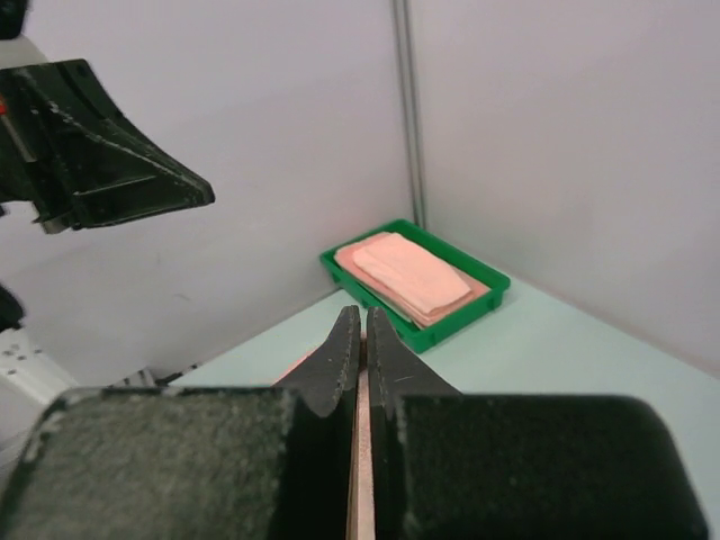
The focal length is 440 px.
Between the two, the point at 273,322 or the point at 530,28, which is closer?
the point at 530,28

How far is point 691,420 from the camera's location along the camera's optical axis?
627 mm

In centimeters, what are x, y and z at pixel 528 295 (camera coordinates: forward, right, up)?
(88.6, 31.8, -5.9)

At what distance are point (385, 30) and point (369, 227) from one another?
16.53 inches

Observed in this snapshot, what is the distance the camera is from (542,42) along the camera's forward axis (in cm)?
67.9

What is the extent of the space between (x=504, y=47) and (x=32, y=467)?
2.732ft

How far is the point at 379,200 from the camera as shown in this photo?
3.451 ft

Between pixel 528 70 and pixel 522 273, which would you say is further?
pixel 522 273

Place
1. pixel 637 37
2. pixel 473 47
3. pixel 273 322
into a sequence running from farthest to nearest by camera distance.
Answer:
pixel 273 322
pixel 473 47
pixel 637 37

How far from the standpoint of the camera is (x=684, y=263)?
2.138ft

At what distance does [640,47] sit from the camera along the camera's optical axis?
577 mm

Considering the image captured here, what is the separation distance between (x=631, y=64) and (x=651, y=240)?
0.842 ft

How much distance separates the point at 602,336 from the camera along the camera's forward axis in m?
0.771

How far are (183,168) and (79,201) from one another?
0.067 meters

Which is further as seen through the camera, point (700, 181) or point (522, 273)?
point (522, 273)

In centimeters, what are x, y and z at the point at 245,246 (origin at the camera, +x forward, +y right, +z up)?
(90.0, -25.1, 3.8)

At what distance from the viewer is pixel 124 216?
28.8 centimetres

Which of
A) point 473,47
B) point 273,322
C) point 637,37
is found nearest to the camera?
point 637,37

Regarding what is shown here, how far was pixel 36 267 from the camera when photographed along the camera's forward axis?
698mm

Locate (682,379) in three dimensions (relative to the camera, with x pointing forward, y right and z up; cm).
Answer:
(68.0, 48.3, -17.7)

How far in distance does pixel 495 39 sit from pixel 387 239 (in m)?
0.437

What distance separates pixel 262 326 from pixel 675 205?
807 mm

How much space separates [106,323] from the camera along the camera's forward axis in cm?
79.9
